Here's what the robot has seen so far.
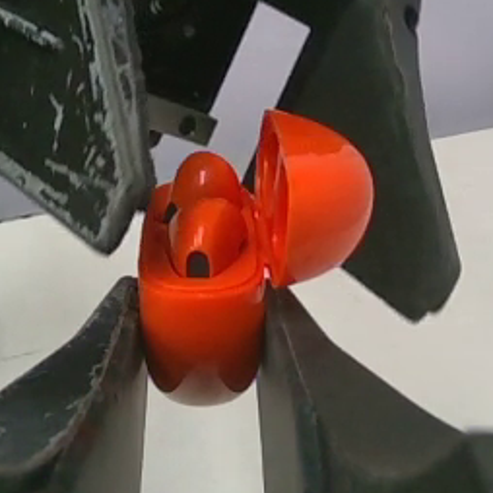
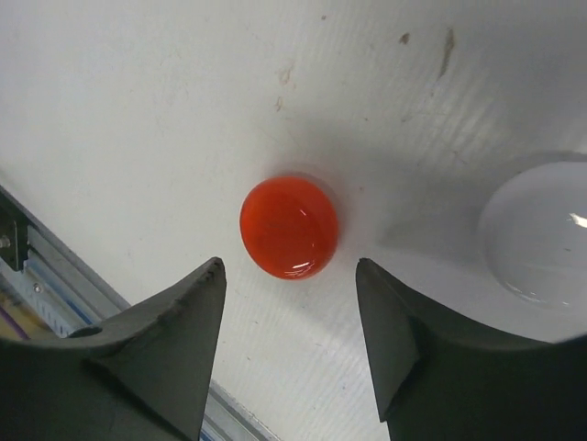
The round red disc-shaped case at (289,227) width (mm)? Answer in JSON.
{"answer_mm": 47}
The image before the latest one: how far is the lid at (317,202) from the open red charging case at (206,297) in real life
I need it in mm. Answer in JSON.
{"answer_mm": 22}
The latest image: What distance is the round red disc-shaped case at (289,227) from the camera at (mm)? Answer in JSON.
{"answer_mm": 156}
